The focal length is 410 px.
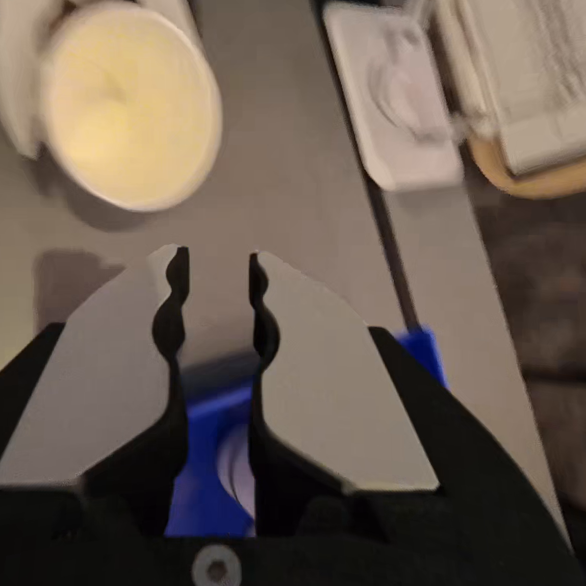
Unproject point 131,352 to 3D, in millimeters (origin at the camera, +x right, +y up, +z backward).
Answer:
(-34, -12, -81)

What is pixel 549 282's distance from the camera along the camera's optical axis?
82.60 inches

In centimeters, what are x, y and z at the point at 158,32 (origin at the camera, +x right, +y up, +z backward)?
(-6.7, 12.8, -18.9)

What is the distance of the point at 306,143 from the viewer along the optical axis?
455 mm

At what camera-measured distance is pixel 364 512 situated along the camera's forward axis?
0.07 meters

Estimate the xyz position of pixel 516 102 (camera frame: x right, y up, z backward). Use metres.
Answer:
(0.177, 0.158, -0.375)

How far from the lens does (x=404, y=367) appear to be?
8.9 cm

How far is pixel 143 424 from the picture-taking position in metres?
0.07

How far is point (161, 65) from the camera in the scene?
8.07 inches

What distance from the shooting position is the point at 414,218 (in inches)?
21.05

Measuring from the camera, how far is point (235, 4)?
423 millimetres

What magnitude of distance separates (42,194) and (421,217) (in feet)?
1.41

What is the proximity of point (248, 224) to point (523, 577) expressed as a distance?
36.5cm

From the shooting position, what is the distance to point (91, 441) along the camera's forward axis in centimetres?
6.3
